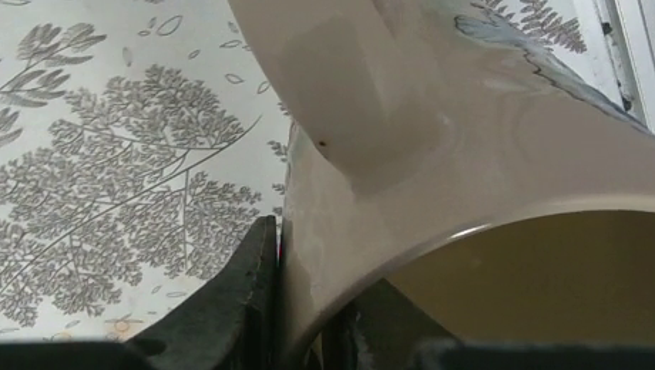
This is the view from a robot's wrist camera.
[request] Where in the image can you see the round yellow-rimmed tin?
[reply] I can't answer that: there isn't a round yellow-rimmed tin in the photo.
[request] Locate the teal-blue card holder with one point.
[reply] I can't tell, because I don't see any teal-blue card holder.
